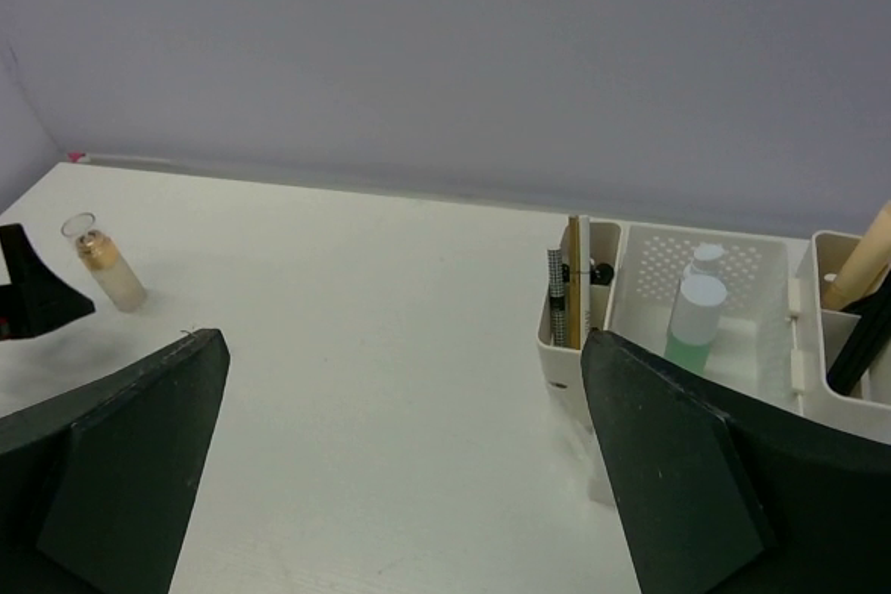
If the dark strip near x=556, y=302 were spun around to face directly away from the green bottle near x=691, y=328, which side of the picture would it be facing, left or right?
left
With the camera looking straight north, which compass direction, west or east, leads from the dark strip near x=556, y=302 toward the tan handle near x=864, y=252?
east
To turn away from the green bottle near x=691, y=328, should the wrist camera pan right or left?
left
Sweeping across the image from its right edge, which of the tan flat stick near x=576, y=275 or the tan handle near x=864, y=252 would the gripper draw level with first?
the tan handle
